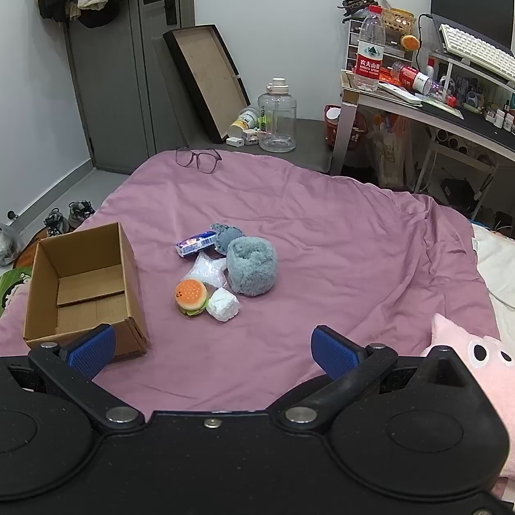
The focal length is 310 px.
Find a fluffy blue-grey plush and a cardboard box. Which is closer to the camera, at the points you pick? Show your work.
Fluffy blue-grey plush: pixel (252, 257), depth ≈ 45.5 cm
Cardboard box: pixel (84, 277), depth ≈ 52.4 cm
Compare the depths: 45.5 < 52.4
Answer: fluffy blue-grey plush
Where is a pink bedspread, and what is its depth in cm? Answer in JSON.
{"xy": [370, 261], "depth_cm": 50.7}
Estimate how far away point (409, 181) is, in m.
0.912
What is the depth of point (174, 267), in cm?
53.7
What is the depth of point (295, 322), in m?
0.431
